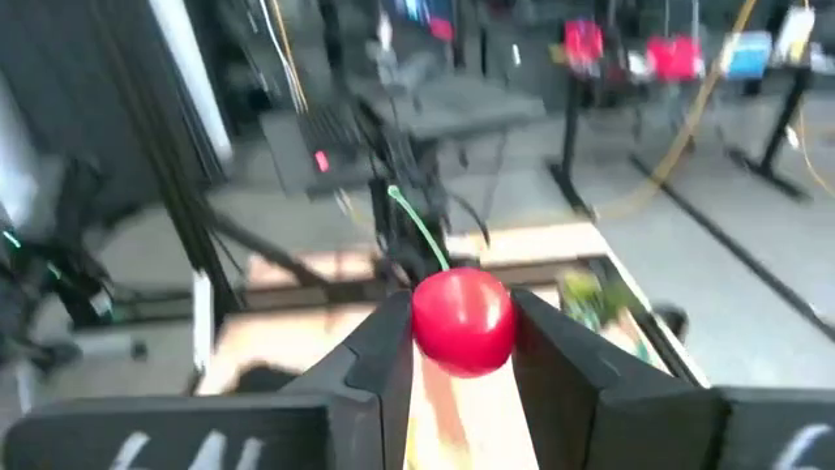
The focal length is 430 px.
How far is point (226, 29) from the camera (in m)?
3.580
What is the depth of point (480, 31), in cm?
342.1
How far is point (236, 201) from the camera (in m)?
3.170
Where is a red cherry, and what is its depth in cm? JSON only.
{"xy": [462, 306], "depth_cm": 9.3}
